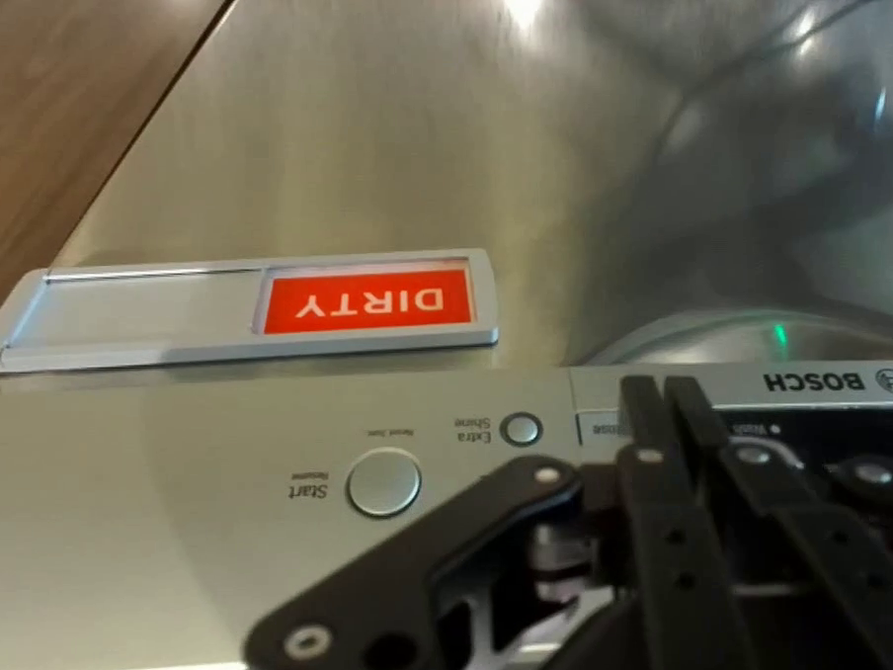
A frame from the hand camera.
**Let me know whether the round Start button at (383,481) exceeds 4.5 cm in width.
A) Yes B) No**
B

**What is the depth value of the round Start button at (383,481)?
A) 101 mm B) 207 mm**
B

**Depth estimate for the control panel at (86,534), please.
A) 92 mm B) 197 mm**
B

